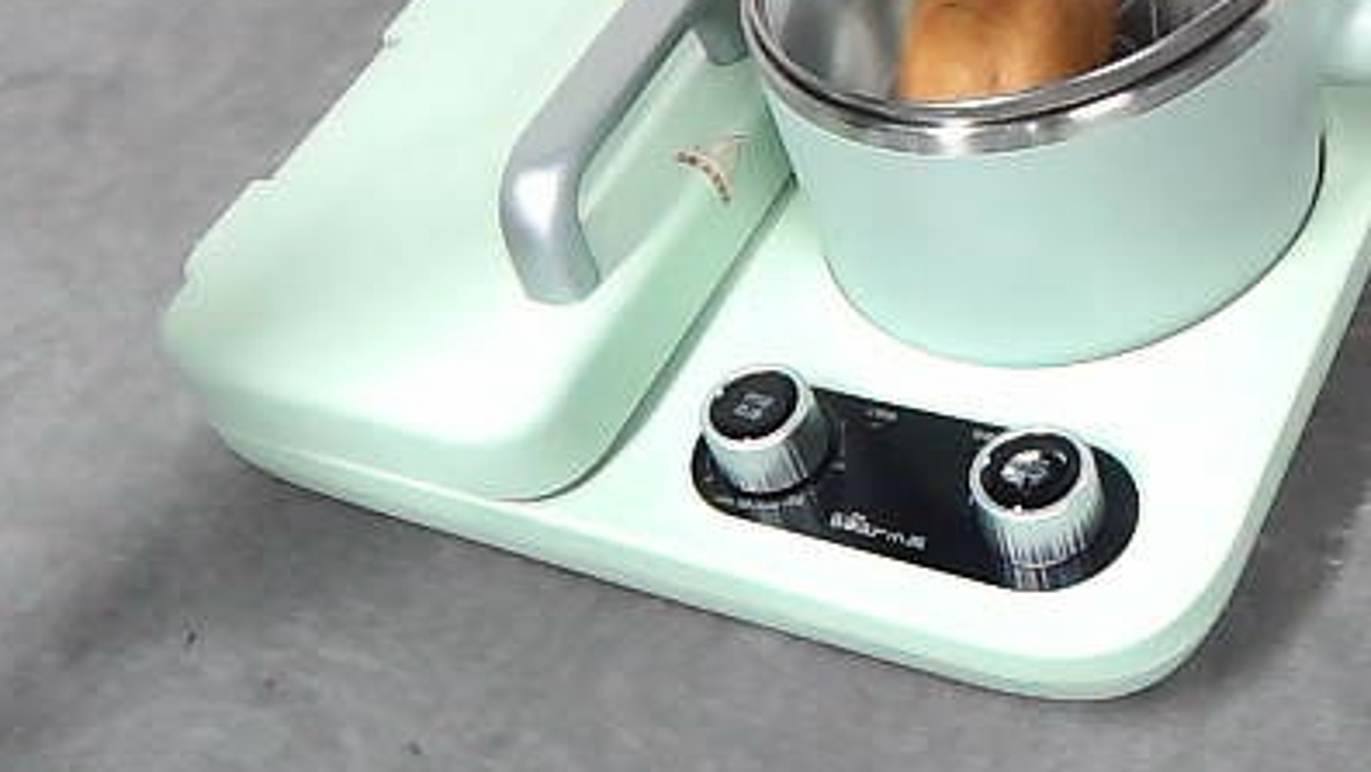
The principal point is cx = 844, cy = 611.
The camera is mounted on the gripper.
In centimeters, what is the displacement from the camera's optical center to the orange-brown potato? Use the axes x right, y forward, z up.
4.4, 41.0, 15.7
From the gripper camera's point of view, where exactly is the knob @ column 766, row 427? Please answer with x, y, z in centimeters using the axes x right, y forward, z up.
-2.2, 43.5, 5.1
